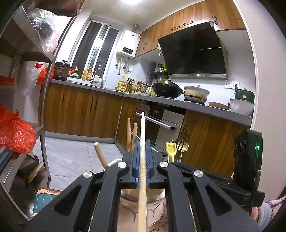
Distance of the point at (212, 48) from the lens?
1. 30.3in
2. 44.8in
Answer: 1. 30.3in
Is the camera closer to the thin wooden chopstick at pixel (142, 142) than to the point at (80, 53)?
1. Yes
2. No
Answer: 1. Yes
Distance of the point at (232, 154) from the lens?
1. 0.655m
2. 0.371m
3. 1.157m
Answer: 2. 0.371m
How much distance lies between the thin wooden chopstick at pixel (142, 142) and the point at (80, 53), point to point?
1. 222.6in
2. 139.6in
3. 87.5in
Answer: 3. 87.5in
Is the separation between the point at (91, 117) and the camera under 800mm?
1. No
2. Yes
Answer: 1. No
